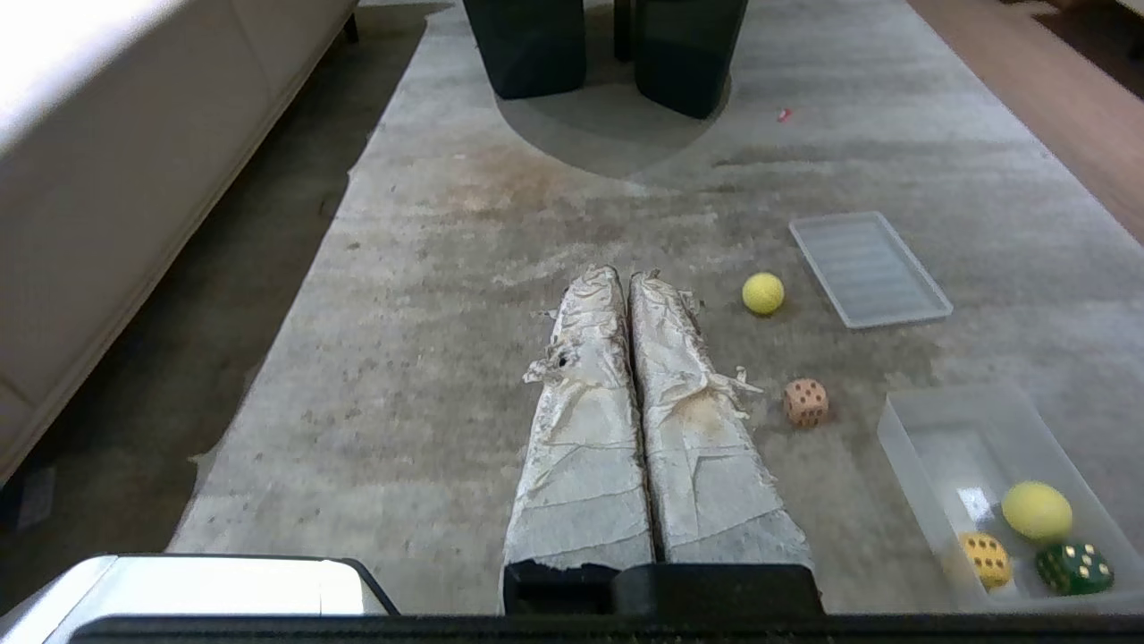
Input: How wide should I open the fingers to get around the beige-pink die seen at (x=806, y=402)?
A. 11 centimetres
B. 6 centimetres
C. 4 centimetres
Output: B
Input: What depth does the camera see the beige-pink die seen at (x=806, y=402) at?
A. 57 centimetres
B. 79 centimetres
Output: B
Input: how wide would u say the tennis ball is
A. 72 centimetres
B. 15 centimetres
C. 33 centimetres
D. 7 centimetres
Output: D
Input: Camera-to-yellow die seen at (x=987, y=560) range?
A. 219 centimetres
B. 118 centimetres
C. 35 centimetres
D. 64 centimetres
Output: D
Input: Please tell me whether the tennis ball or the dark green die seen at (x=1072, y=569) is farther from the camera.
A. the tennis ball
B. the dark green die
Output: A
